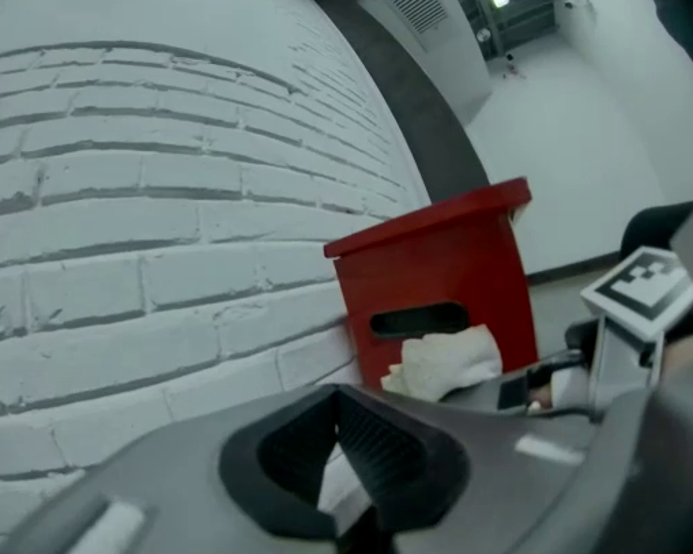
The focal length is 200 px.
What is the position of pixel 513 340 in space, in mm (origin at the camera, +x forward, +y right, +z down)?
(134, 132, 48)

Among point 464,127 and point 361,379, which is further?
point 464,127

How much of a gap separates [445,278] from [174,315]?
9.75 inches

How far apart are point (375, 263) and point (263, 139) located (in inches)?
10.53

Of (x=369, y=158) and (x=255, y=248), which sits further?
(x=369, y=158)

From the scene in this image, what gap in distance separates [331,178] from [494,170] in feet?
10.261

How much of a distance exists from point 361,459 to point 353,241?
17.8 centimetres

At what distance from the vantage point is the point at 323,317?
284mm

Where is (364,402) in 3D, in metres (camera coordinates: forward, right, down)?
(0.084, 0.009, 0.057)

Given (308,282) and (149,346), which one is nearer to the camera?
(149,346)

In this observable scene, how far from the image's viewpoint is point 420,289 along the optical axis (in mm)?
181

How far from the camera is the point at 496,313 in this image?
14.2cm

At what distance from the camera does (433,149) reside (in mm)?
623

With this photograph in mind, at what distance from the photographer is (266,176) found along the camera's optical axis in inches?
10.44

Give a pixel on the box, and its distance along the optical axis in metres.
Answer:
(441,274), 0.166 metres

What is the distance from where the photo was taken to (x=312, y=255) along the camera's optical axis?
0.295 meters

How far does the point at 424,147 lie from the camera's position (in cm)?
64.4

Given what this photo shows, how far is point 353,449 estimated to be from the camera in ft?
0.283

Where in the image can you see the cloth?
(447, 361)
